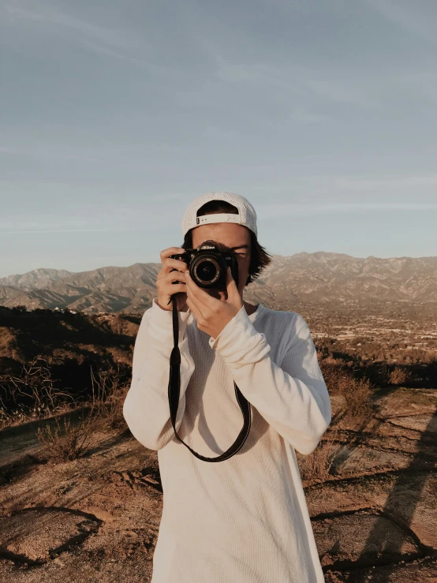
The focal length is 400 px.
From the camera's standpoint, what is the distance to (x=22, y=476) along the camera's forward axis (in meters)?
4.69

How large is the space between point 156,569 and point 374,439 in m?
5.02

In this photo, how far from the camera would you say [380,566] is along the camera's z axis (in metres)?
2.89

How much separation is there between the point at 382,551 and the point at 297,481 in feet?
8.15

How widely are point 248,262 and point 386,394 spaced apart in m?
7.44

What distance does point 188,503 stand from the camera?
1.16 m

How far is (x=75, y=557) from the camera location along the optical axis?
122 inches

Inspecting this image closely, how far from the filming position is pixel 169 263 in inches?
51.6

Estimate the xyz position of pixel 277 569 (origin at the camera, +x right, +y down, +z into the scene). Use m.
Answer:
(0.16, 0.77, 1.10)

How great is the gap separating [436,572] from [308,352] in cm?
265

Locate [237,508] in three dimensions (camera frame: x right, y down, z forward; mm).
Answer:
(55, 614, 1123)

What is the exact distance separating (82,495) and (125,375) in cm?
555

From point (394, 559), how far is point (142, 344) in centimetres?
292

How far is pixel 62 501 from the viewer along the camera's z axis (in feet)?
13.0

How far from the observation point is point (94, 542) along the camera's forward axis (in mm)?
3285

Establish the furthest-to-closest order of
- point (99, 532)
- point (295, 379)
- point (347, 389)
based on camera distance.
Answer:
point (347, 389) > point (99, 532) > point (295, 379)

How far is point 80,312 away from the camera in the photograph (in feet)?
56.7

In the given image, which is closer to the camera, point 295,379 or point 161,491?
point 295,379

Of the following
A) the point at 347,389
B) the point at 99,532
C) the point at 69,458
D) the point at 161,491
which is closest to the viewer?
the point at 99,532

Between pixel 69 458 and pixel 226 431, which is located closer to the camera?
pixel 226 431

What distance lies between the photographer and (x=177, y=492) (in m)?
1.19

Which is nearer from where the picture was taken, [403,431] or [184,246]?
[184,246]

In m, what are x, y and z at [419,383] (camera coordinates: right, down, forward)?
(5.40, 2.46, 10.68)
